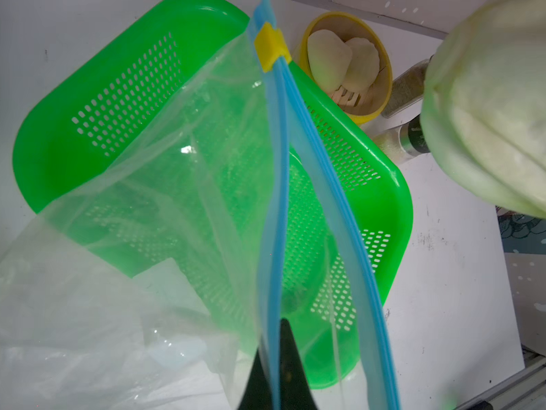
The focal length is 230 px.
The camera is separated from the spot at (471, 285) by 47.2 cm.
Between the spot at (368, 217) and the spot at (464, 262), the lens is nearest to the spot at (368, 217).
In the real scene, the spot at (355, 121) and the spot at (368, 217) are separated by 13.5 cm, point to point.
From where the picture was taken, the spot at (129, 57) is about 21.3 cm away.
